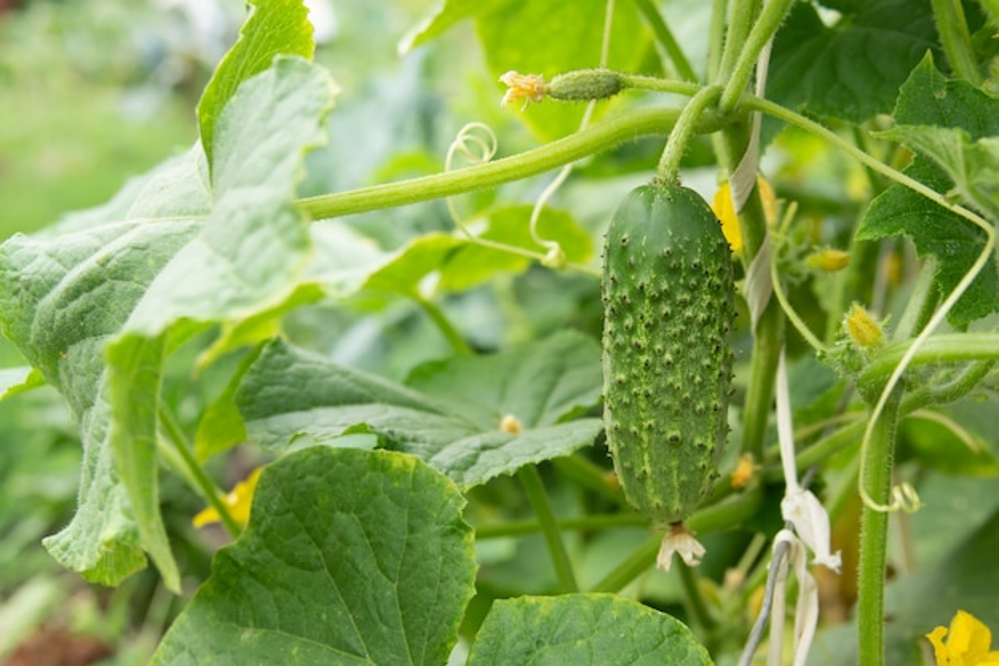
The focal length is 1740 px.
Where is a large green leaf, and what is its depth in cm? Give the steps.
Location: (433, 404)
Edge pixels: (238, 404), (592, 404)
Size in the image = 592 - 238 = 354 px
Real size ≈ 12.5 cm
Depth = focal length * real size / size in the image = 1740 * 12.5 / 354 = 61.4 cm
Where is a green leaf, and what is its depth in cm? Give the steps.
Location: (217, 264)
Edge pixels: (146, 547), (308, 63)
Size in the image = sqrt((308 - 146)^2 + (547 - 63)^2) = 510 px
Real size ≈ 13.1 cm
Depth = focal length * real size / size in the image = 1740 * 13.1 / 510 = 44.7 cm
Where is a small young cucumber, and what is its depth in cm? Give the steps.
Location: (667, 347)
Edge pixels: (664, 526), (667, 187)
Size in the image = sqrt((667 - 664)^2 + (526 - 187)^2) = 339 px
Real size ≈ 10.0 cm
Depth = focal length * real size / size in the image = 1740 * 10.0 / 339 = 51.3 cm
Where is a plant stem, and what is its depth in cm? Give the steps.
Location: (500, 166)
Edge pixels: (308, 214), (710, 118)
Size in the image = sqrt((710 - 308)^2 + (214 - 118)^2) = 413 px
Real size ≈ 12.1 cm
Depth = focal length * real size / size in the image = 1740 * 12.1 / 413 = 51.0 cm
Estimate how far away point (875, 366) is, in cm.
50.5
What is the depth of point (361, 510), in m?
0.54
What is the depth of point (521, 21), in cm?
75.9
